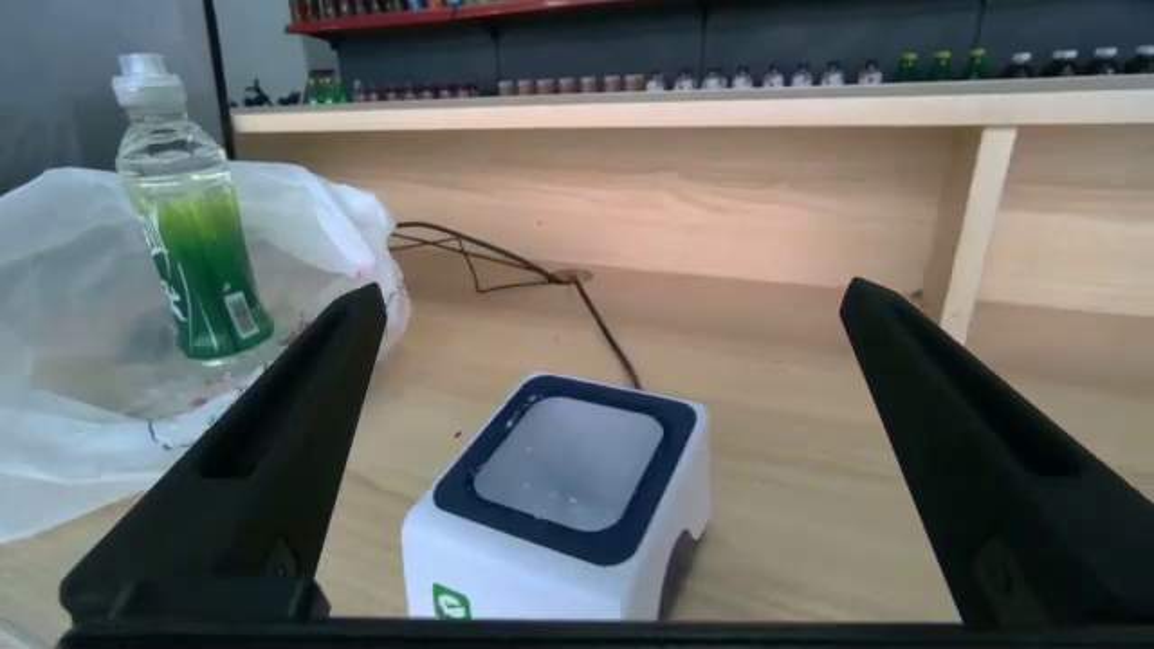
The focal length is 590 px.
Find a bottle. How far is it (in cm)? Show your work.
Location: (195, 244)
Opposite edges: (134, 55), (237, 353)
Size in pixels = √((237 - 134)² + (353 - 55)²) = 315 px
True size ≈ 22.6 cm
Depth = focal length · true size / size in pixels = 590 · 22.6 / 315 = 42.3 cm
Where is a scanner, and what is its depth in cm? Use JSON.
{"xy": [563, 505], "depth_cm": 22.7}
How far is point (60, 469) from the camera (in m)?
0.348
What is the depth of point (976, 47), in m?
1.587
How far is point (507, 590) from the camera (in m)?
0.203
